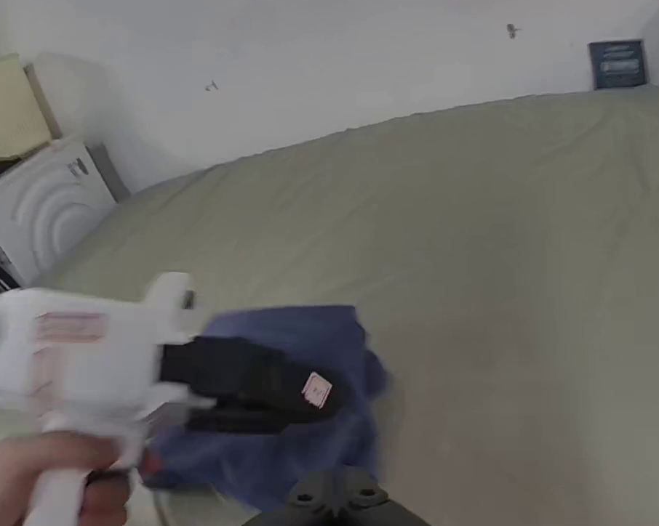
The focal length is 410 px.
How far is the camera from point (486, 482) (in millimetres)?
239

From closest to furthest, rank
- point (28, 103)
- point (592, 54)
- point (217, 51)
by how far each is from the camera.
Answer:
1. point (592, 54)
2. point (217, 51)
3. point (28, 103)

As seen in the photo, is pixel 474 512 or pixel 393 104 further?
pixel 393 104

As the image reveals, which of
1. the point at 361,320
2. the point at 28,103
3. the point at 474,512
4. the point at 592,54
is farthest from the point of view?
the point at 28,103

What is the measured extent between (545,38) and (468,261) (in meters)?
0.938

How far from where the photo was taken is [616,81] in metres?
0.949

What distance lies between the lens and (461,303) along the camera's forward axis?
39.5cm

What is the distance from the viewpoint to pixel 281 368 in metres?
0.218

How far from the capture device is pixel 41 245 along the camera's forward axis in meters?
1.235

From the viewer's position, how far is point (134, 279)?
751mm

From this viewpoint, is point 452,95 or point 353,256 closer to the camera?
point 353,256

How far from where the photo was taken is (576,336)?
12.23 inches

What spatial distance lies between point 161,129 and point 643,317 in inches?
63.45

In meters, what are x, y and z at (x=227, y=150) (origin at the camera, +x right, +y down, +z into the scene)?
(-0.372, -0.415, 1.456)

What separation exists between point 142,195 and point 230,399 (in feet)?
4.564

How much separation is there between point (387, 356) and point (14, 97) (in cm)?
187.2

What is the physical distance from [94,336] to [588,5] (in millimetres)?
1323

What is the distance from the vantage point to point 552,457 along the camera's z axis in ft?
0.769

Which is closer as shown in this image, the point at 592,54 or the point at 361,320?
the point at 361,320

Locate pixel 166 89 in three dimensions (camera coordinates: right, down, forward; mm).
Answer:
(-599, -650, 1379)

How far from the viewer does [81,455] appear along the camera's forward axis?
0.579 feet

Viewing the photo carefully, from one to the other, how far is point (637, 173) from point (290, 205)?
1.943 feet

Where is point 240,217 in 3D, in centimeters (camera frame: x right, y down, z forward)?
(-17.9, -9.3, 82.0)
